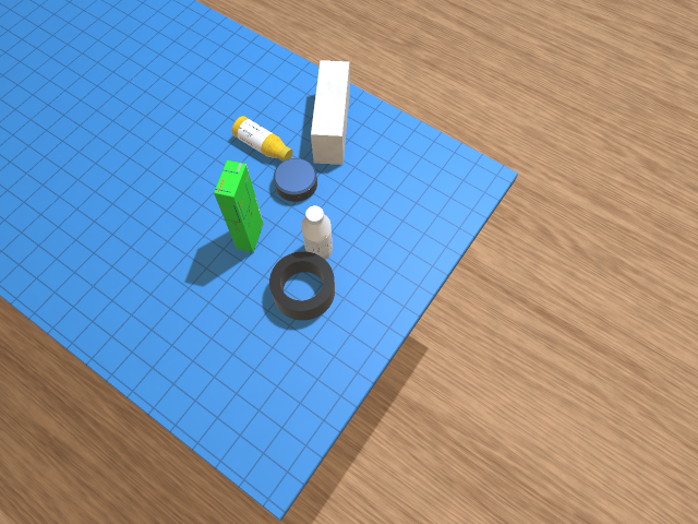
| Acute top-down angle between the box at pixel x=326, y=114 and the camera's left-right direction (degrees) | 86 |
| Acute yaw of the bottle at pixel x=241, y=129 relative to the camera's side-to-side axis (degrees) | 36 |
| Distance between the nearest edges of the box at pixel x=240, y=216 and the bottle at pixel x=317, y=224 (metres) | 0.092 |
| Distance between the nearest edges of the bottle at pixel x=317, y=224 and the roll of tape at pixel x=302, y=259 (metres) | 0.007 |
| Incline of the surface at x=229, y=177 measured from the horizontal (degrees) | 0 |
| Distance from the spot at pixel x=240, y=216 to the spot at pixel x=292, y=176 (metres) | 0.195 |
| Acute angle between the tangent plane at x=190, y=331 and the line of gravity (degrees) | 90 |
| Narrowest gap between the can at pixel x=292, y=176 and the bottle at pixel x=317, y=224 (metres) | 0.084 |
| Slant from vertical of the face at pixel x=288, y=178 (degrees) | 90 |
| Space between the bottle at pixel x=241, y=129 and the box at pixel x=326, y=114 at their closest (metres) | 0.042 |
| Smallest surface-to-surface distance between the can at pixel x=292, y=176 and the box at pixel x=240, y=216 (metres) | 0.066 |
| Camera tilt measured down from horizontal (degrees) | 65 |
